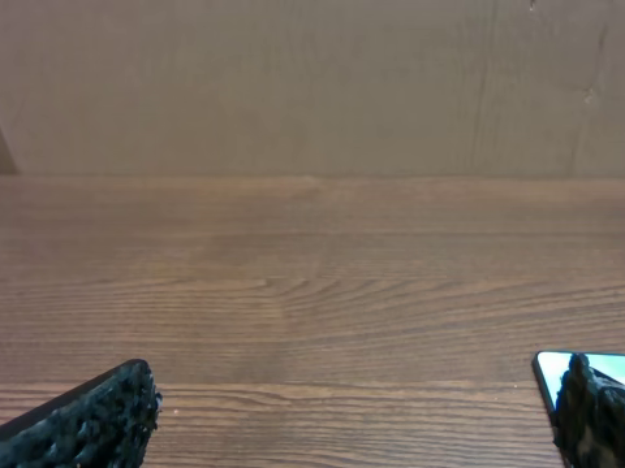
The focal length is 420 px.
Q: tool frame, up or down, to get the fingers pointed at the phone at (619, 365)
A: Move the gripper down.
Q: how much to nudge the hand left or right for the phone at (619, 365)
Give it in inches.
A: I'd say 7.2 in to the right.
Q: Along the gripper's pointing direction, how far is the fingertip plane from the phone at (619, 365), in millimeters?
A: Around 158 mm forward.
